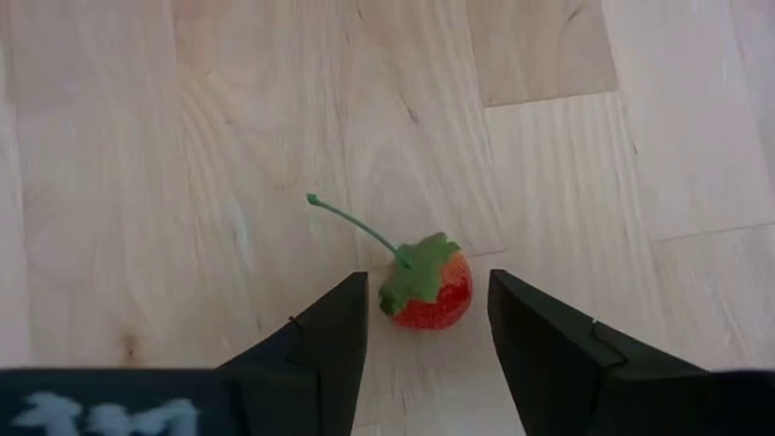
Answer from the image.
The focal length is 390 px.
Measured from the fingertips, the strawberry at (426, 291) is 0.003m away.
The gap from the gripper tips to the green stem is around 0.042m.
